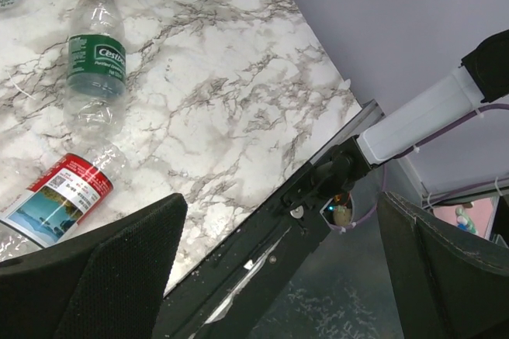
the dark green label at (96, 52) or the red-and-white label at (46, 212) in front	red-and-white label
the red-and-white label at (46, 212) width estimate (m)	0.060
